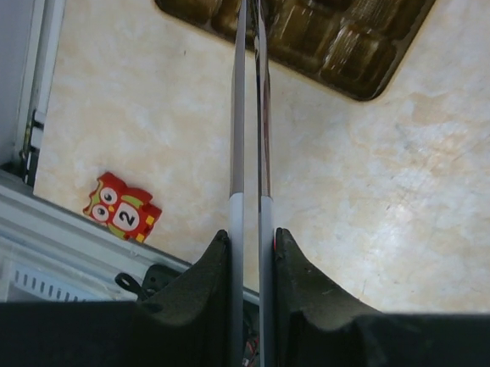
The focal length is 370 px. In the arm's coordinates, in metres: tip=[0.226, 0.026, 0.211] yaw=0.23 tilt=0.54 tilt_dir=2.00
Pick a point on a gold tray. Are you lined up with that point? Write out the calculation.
Gold tray: pixel (342, 29)
Spot straight below the gripper: (280, 140)
Gap right in the image ~ 0.046 m
Gap up in the image ~ 0.093 m
Image right, in the arm's axes = (cos(yaw), sin(yaw)) = (cos(0.23), sin(0.23)) = (0.974, 0.228)
Image up, in the arm's axes = (-sin(yaw), cos(yaw)) = (-0.228, 0.974)
Move = gap right * image right + gap up * image up = 0.046 * (0.974, 0.228) + 0.093 * (-0.228, 0.974) = (0.024, 0.101) m
Goal = tip + move = (0.226, 0.026) + (0.024, 0.101) = (0.250, 0.127) m
Distance to move = sqrt(0.024**2 + 0.101**2) = 0.104 m
Lined up (within 0.02 m)? 0.104 >= 0.02, so no
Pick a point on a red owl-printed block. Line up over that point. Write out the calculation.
Red owl-printed block: pixel (119, 208)
Spot straight below the gripper: (280, 140)
Gap right in the image ~ -0.158 m
Gap up in the image ~ -0.070 m
Image right, in the arm's axes = (cos(yaw), sin(yaw)) = (cos(0.23), sin(0.23)) = (0.974, 0.228)
Image up, in the arm's axes = (-sin(yaw), cos(yaw)) = (-0.228, 0.974)
Move = gap right * image right + gap up * image up = -0.158 * (0.974, 0.228) + (-0.070) * (-0.228, 0.974) = (-0.138, -0.104) m
Goal = tip + move = (0.226, 0.026) + (-0.138, -0.104) = (0.088, -0.078) m
Distance to move = sqrt((-0.138)**2 + (-0.104)**2) = 0.173 m
Lined up already (within 0.02 m)? 0.173 >= 0.02, so no
